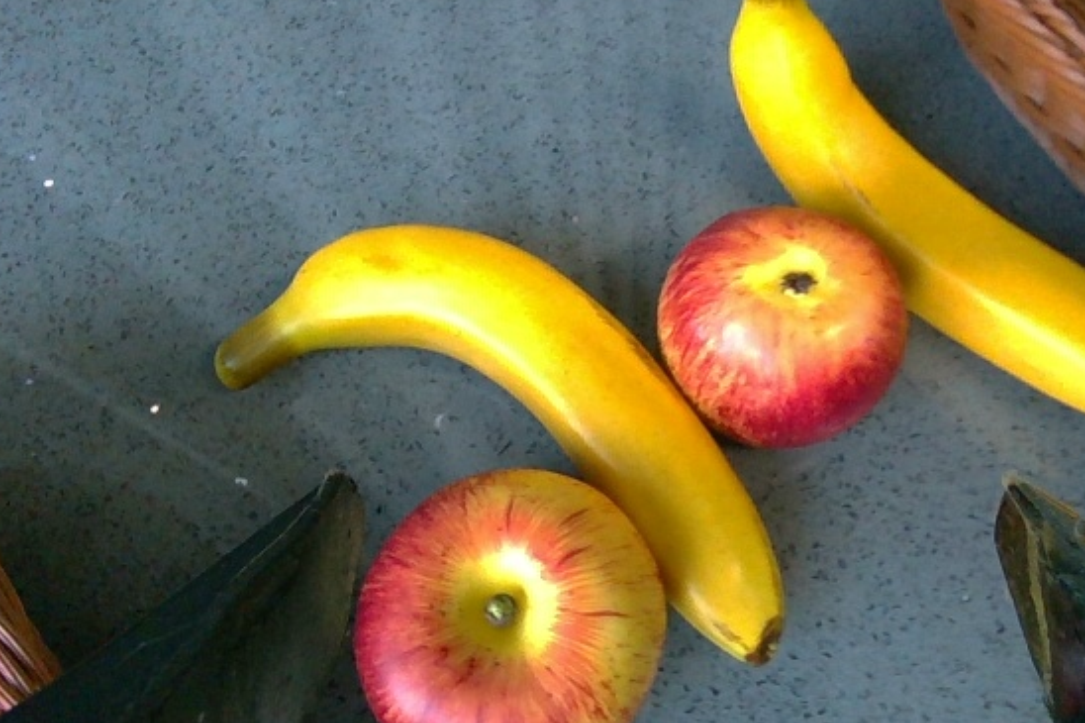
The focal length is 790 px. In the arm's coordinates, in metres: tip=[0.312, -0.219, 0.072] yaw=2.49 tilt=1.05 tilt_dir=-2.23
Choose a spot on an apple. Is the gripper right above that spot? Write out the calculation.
Apple: at (509, 624)
Where the gripper would land: (626, 622)
Offset right in the image ≈ -0.025 m
Offset up in the image ≈ 0.000 m
Image right, in the arm's axes = (cos(yaw), sin(yaw)) = (cos(2.49), sin(2.49)) = (-0.795, 0.606)
Image up, in the arm's axes = (-sin(yaw), cos(yaw)) = (-0.606, -0.795)
Move = offset right · image right + offset up · image up = -0.025 · (-0.795, 0.606) + 0.000 · (-0.606, -0.795) = (0.020, -0.015) m
New position = tip + move = (0.312, -0.219) + (0.020, -0.015) = (0.332, -0.234) m
Length of the move = √(0.020² + (-0.015)²) = 0.025 m
Lined up (within 0.02 m)? 0.025 ≥ 0.02, so no
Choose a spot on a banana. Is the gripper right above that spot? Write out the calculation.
Banana: at (1006, 296)
Where the gripper would land: (626, 622)
Offset right in the image ≈ 0.116 m
Offset up in the image ≈ 0.099 m
Image right, in the arm's axes = (cos(yaw), sin(yaw)) = (cos(2.49), sin(2.49)) = (-0.795, 0.606)
Image up, in the arm's axes = (-sin(yaw), cos(yaw)) = (-0.606, -0.795)
Move = offset right · image right + offset up · image up = 0.116 · (-0.795, 0.606) + 0.099 · (-0.606, -0.795) = (-0.152, -0.008) m
New position = tip + move = (0.312, -0.219) + (-0.152, -0.008) = (0.160, -0.227) m
Length of the move = √((-0.152)² + (-0.008)²) = 0.152 m
Lined up (within 0.02 m)? 0.152 ≥ 0.02, so no
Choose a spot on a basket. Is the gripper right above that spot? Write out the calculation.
Basket: at (12, 662)
Where the gripper would land: (626, 622)
Offset right in the image ≈ -0.124 m
Offset up in the image ≈ -0.013 m
Image right, in the arm's axes = (cos(yaw), sin(yaw)) = (cos(2.49), sin(2.49)) = (-0.795, 0.606)
Image up, in the arm's axes = (-sin(yaw), cos(yaw)) = (-0.606, -0.795)
Move = offset right · image right + offset up · image up = -0.124 · (-0.795, 0.606) + (-0.013) · (-0.606, -0.795) = (0.106, -0.065) m
New position = tip + move = (0.312, -0.219) + (0.106, -0.065) = (0.418, -0.284) m
Length of the move = √(0.106² + (-0.065)²) = 0.124 m
Lined up (within 0.02 m)? 0.124 ≥ 0.02, so no
